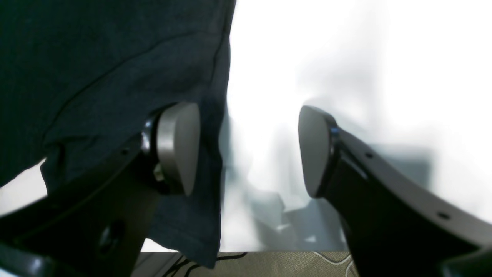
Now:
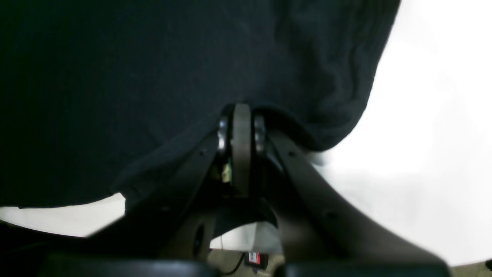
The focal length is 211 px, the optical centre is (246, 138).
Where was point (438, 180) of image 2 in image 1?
[388, 137]
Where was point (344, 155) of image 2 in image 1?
[260, 124]
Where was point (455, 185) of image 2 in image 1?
[413, 140]
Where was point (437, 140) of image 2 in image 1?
[379, 80]
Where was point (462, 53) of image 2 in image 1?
out of view
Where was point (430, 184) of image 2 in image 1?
[377, 145]
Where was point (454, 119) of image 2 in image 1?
[398, 43]
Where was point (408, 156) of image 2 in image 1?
[342, 110]
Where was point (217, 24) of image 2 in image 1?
out of view
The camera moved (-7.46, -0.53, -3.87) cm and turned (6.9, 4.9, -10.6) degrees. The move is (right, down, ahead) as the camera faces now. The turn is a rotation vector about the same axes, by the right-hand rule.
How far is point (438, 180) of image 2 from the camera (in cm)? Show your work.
Same point in image 1: (388, 137)
Lens distortion: small
Without the rotation = (388, 137) rotated by (-6.9, -4.9, 10.6) degrees = (361, 185)
Shift in x = 361 - 438 = -77 px
Pixels from centre = 361 - 246 = 115 px
Depth = (focal length · move right - pixels from centre · move ahead) / shift = (211 · (-7.46) - 115 · (-3.87)) / (-77) = (-1574.06 - (-445.05)) / (-77) = -1129.01 / (-77) = 14.7 cm
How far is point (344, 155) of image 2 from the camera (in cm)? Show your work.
Same point in image 1: (260, 124)
Lens distortion: small
Without the rotation = (260, 124) rotated by (-6.9, -4.9, 10.6) degrees = (242, 150)
Shift in x = 242 - 344 = -102 px
Pixels from centre = 242 - 246 = -4 px
Depth = (focal length · move right - pixels from centre · move ahead) / shift = (211 · (-7.46) - (-4) · (-3.87)) / (-102) = (-1574.06 - 15.48) / (-102) = -1589.54 / (-102) = 15.6 cm
